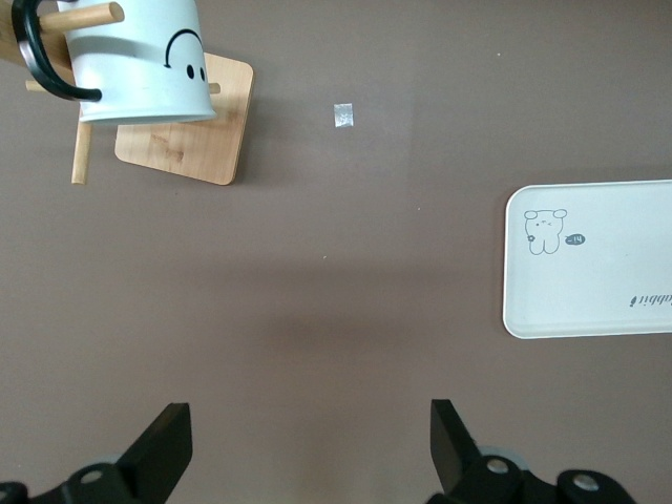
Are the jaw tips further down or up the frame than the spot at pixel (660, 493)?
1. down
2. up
2
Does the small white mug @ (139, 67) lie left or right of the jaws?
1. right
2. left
2
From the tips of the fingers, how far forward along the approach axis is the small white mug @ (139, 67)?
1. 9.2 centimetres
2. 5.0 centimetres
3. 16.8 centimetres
1
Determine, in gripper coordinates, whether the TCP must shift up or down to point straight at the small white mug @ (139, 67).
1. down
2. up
2
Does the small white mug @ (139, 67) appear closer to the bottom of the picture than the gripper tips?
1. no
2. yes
1
